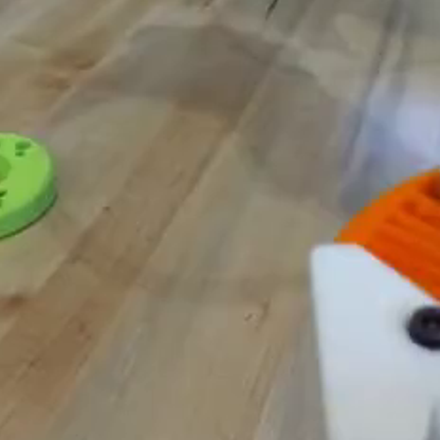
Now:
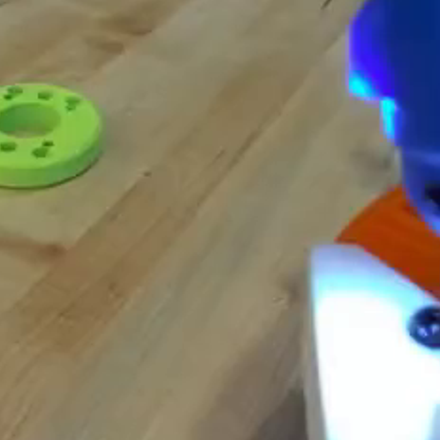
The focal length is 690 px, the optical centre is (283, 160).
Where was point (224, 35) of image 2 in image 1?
[171, 56]
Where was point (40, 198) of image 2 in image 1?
[0, 249]
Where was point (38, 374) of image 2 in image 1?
[15, 430]
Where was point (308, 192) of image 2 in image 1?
[269, 203]
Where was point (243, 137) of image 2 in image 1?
[199, 157]
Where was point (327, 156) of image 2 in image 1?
[285, 164]
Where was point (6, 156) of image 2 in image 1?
out of view
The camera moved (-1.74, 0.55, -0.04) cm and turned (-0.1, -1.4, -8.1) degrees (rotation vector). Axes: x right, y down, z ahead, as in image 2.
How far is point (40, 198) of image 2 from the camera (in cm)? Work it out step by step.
Match in image 1: (0, 249)
Lens distortion: small
With the camera's turn undone = (0, 249) rotated by (0.1, 1.4, 8.1) degrees = (10, 208)
Disparity in x = 10 − 40 = -30 px
Pixels from centre = 10 − 283 = -273 px
Depth = (focal length × move right − pixels from centre × move ahead) / disparity = (690 × (-1.74) − (-273) × (-0.04)) / (-30) = (-1200.6 − 10.92) / (-30) = -1211.52 / (-30) = 40.4 cm
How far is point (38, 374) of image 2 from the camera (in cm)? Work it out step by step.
Match in image 1: (15, 430)
Lens distortion: small
With the camera's turn undone = (15, 430) rotated by (0.1, 1.4, 8.1) degrees = (0, 387)
Disparity in x = 0 − 38 = -38 px
Pixels from centre = 0 − 283 = -283 px
Depth = (focal length × move right − pixels from centre × move ahead) / disparity = (690 × (-1.74) − (-283) × (-0.04)) / (-38) = (-1200.6 − 11.32) / (-38) = -1211.92 / (-38) = 31.9 cm
